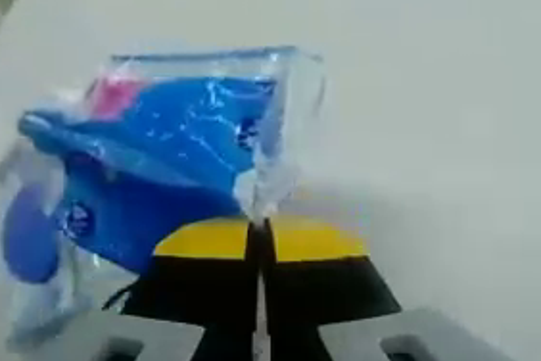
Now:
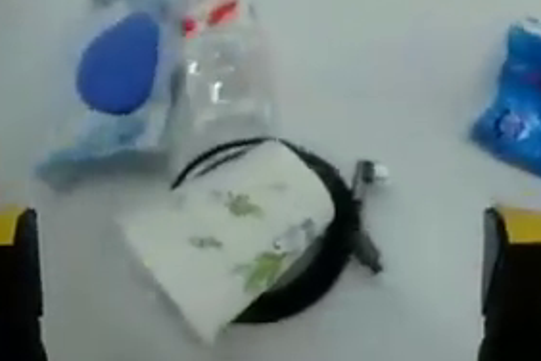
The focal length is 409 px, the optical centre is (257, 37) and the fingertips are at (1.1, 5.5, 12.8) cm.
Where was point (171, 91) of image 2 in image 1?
[69, 251]
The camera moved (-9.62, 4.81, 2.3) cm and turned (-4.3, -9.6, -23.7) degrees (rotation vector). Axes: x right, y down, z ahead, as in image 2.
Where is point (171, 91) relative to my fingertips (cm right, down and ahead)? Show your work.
Same point in image 1: (69, 251)
Lens distortion: too large to triangulate
Depth by eye ≈ 28.4 cm
Right of the camera = (x − centre x) × depth ÷ focal length = (171 − 257) × 28.4 ÷ 409 = -6.0 cm
Down from the camera = (y − centre y) × depth ÷ focal length = (91 − 37) × 28.4 ÷ 409 = 3.7 cm
Offset = (right, down, depth) − fingertips = (-6.0, 3.7, 28.4) − (1.1, 5.5, 12.8) = (-7.1, -1.8, 15.6) cm
Is that point where the fingertips would close? no
